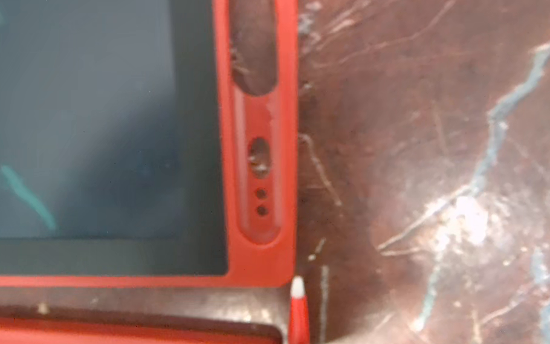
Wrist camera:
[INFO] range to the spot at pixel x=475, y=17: 8.0 centimetres
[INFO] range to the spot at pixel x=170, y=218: 9.6 centimetres
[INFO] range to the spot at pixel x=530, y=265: 9.5 centimetres
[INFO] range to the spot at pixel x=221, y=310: 10.6 centimetres
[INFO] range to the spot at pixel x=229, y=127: 8.8 centimetres
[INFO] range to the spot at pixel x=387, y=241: 9.7 centimetres
